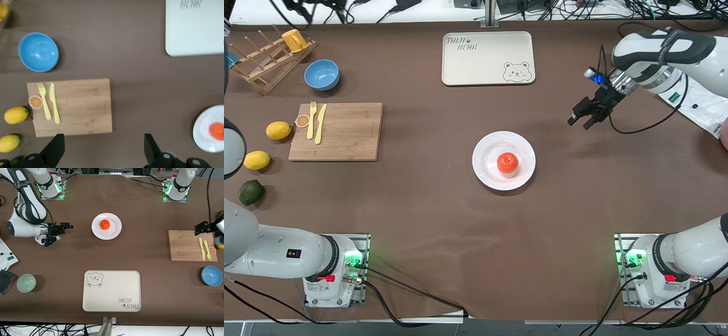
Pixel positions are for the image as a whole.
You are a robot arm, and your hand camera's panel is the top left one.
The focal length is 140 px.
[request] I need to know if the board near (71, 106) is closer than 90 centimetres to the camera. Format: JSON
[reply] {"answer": true}
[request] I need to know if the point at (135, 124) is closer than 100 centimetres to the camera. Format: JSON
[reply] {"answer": true}
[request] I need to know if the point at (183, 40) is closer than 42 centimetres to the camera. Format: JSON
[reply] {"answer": false}
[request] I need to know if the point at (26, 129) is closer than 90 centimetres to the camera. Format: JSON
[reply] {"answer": true}
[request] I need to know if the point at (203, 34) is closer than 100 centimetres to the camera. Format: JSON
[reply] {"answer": true}
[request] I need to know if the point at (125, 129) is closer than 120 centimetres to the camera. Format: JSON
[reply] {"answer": true}
